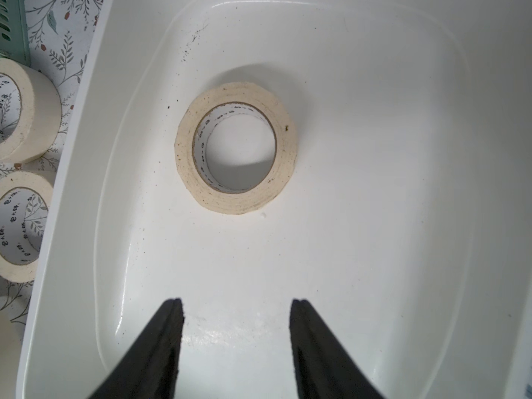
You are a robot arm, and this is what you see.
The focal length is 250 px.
Input: How wide is the art tape roll seen at x=233, y=99 where the fingers would close on it?
Options: 26.9 in | 4.6 in | 8.3 in | 14.9 in
Output: 4.6 in
Input: need distance the art tape roll seen at x=233, y=99 to the white plastic tub seen at x=416, y=53
Options: 16.0 in | 7.3 in
Output: 7.3 in
Input: So how far away from us is the white plastic tub in this picture?
Options: 5.4 in | 9.8 in
Output: 9.8 in
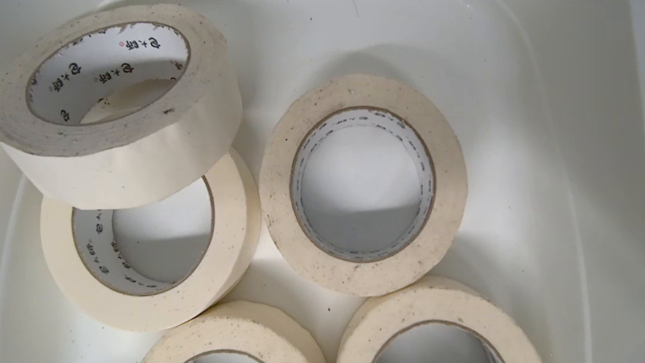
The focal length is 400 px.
Input: So how far away from us is the art tape roll seen at x=354, y=100 in this picture?
Options: 14.8 in | 9.0 in
Output: 9.0 in
